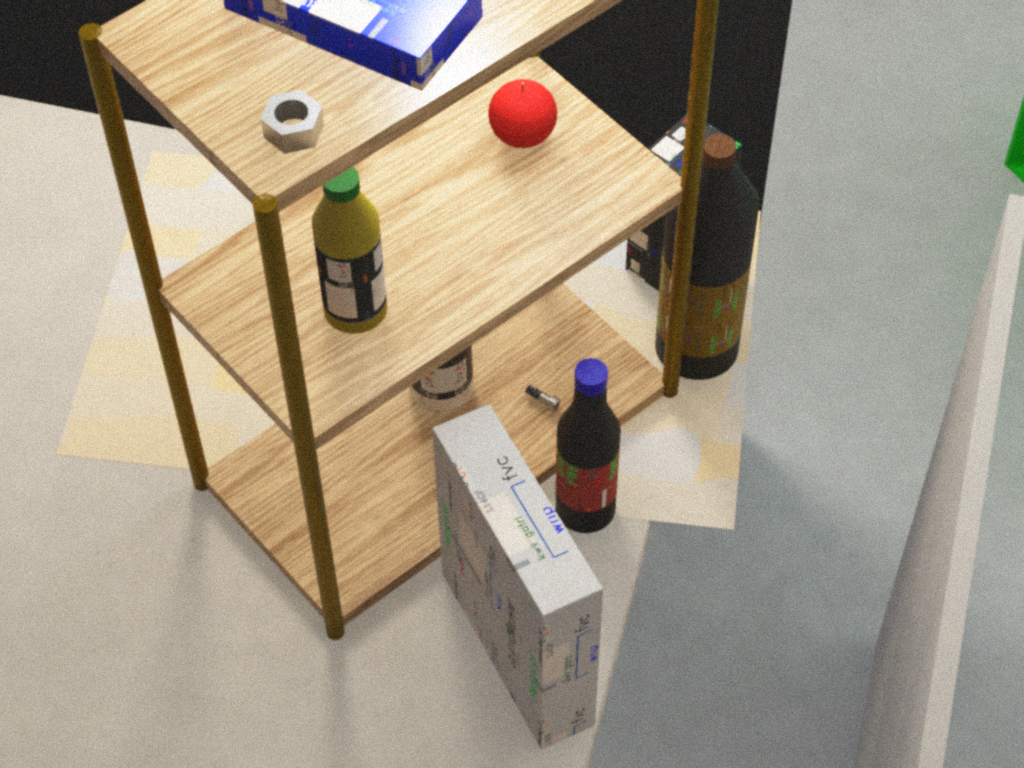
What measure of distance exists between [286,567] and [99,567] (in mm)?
186

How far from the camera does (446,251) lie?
176.6 cm

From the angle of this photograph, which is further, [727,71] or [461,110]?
[727,71]

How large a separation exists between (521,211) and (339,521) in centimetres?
37.9

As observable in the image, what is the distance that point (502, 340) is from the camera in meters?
2.089

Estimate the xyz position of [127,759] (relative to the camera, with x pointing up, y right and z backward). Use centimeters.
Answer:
(-34.4, -35.2, -183.8)

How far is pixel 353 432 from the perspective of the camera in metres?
2.023

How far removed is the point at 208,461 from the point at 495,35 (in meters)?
0.696

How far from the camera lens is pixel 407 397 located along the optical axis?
2048 millimetres

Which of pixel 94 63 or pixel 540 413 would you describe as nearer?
pixel 94 63

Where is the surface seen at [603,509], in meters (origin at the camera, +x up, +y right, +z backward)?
(-0.122, 0.089, -1.946)

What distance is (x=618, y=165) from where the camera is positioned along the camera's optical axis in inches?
71.76

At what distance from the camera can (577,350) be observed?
6.826ft

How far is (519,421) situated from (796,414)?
1100mm

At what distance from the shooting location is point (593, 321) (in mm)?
2102

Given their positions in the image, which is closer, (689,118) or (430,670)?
(689,118)

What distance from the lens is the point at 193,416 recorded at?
190.8 centimetres
